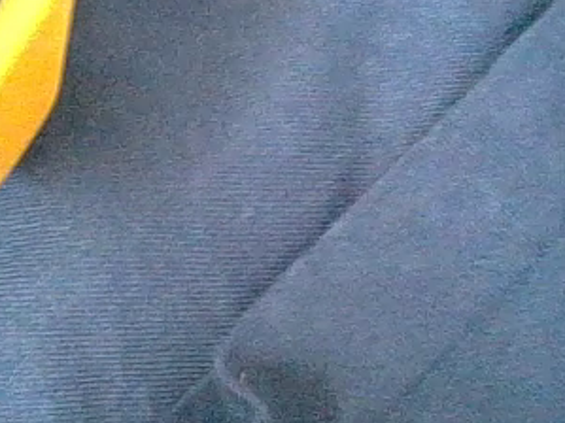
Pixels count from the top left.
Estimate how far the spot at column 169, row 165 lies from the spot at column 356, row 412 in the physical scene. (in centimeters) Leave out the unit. 4.4
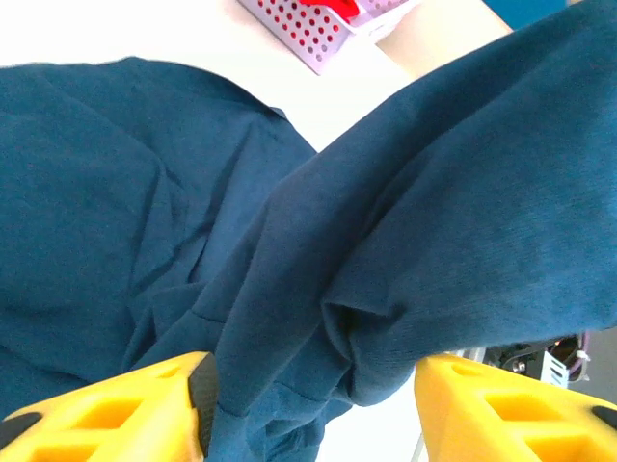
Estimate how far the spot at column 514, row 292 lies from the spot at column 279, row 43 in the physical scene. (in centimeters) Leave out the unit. 49.9
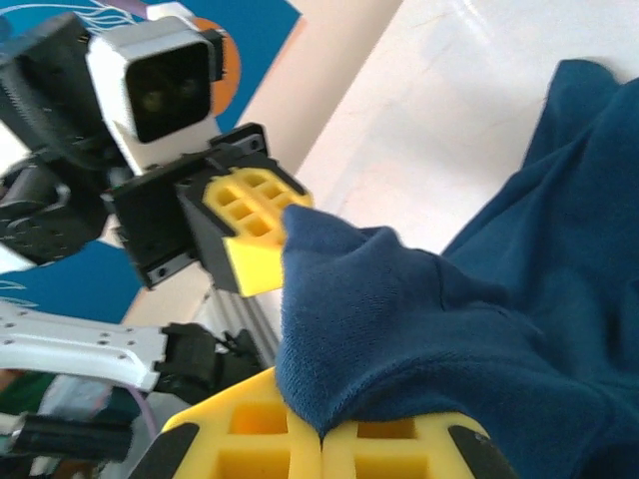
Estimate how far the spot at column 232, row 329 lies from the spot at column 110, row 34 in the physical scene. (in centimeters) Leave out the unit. 58.0
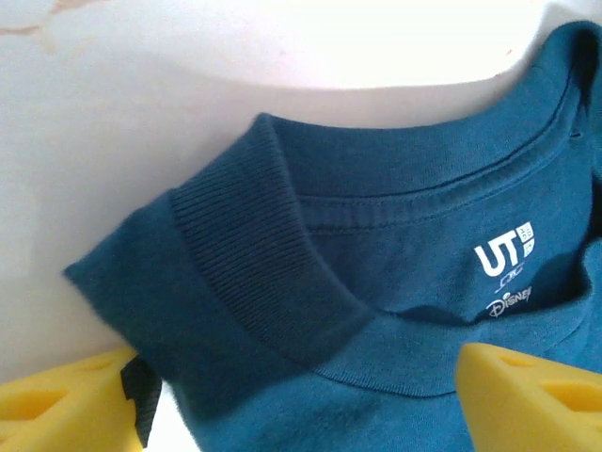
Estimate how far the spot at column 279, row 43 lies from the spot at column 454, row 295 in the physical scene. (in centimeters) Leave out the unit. 8.8
